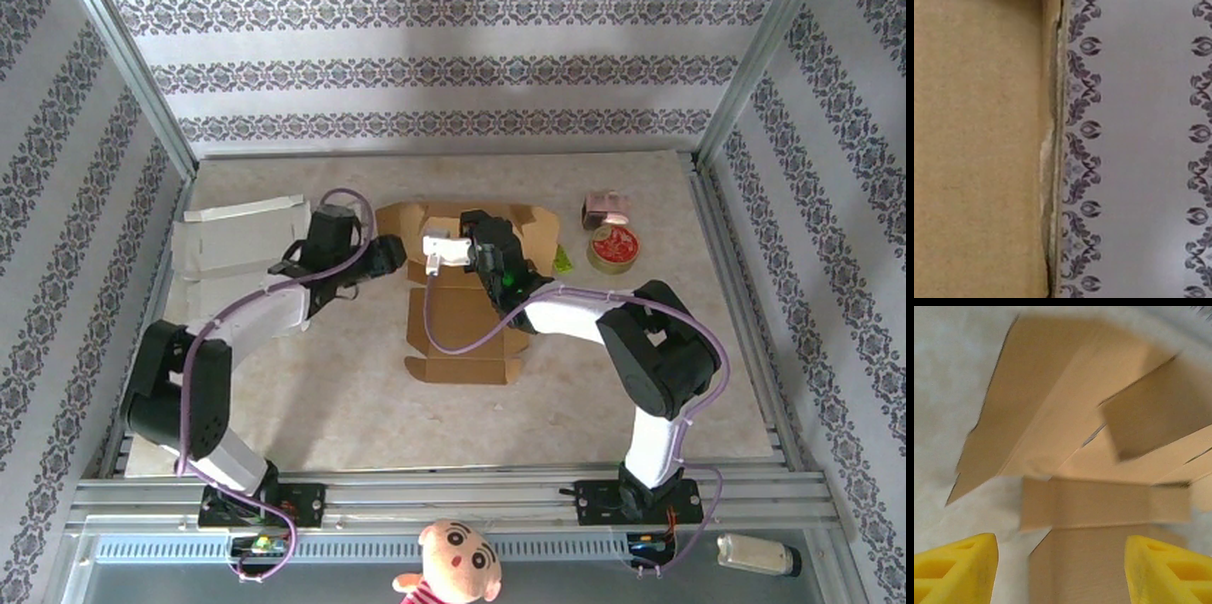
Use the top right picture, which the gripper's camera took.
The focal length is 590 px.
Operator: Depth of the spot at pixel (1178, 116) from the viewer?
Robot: The camera's distance to the spot at pixel (1178, 116) comes out to 40.8 cm.
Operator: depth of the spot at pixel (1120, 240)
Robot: The spot at pixel (1120, 240) lies at roughly 43.5 cm from the camera.
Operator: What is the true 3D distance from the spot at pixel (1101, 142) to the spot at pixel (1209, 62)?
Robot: From the spot at pixel (1101, 142) to the spot at pixel (1209, 62) it is 9.4 cm.
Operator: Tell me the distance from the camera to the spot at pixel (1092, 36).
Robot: In this image, the depth of the spot at pixel (1092, 36) is roughly 40.9 cm.
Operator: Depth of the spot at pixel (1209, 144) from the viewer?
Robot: The depth of the spot at pixel (1209, 144) is 40.7 cm.
